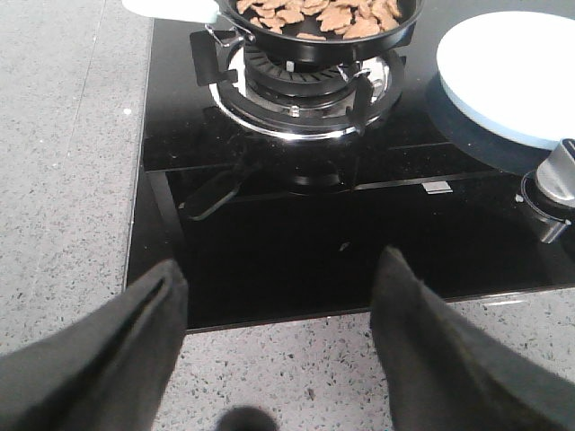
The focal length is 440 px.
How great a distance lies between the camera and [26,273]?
297mm

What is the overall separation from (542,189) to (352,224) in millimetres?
138

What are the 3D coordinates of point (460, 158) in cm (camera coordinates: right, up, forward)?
(14.1, 3.0, 36.1)

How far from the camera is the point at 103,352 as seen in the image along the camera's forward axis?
0.238ft

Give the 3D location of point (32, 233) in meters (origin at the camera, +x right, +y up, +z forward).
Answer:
(-0.182, -0.027, 0.317)

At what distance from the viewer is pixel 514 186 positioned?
34.2 cm

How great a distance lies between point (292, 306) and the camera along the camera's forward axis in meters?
0.279

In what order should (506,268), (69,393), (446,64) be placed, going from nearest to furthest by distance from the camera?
(69,393) → (506,268) → (446,64)

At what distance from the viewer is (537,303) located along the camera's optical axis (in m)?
0.281

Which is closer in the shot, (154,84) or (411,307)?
(411,307)

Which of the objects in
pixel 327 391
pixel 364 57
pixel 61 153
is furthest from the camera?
pixel 61 153

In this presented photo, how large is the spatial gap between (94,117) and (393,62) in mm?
285

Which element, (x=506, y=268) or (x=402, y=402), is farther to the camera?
(x=506, y=268)

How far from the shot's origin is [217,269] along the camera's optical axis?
0.971ft

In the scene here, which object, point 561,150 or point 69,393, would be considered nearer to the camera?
point 69,393

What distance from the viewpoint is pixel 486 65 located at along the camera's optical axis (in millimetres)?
434

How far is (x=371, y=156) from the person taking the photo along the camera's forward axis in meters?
0.363

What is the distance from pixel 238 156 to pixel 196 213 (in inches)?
2.54

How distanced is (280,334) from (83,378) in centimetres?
21.1

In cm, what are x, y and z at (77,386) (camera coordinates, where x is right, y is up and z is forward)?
(-3.1, -2.8, 6.5)

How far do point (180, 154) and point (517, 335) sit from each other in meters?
0.274

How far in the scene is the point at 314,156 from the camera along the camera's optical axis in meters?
0.363

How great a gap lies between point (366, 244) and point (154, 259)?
0.480 feet
